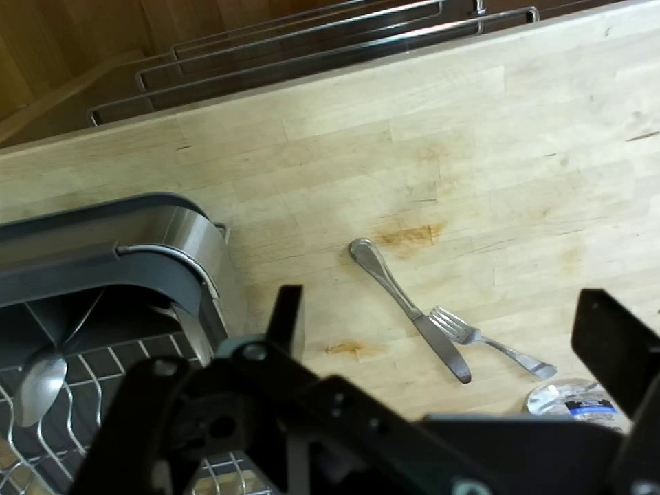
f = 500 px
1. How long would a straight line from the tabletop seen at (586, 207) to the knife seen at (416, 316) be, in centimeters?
They're about 20.7 cm apart.
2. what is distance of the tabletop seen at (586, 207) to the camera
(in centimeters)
Its depth is about 50.0 cm.
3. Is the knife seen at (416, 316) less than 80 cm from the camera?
Yes
